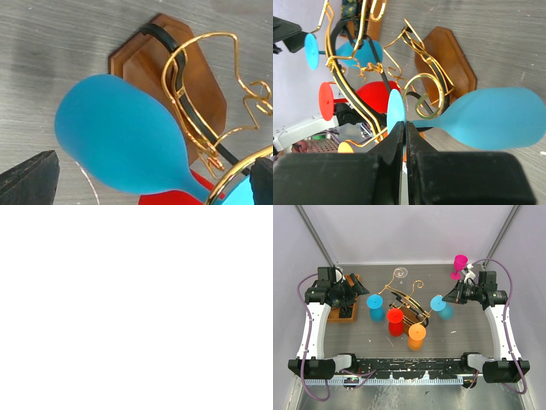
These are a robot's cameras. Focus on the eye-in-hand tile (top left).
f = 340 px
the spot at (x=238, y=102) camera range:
55.2 cm
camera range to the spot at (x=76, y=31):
39.1 cm
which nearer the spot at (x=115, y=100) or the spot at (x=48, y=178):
The spot at (x=48, y=178)
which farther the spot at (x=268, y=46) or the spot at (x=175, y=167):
The spot at (x=268, y=46)
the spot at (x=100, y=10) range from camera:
40.0 cm
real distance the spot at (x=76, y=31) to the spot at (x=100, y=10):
3.7 cm
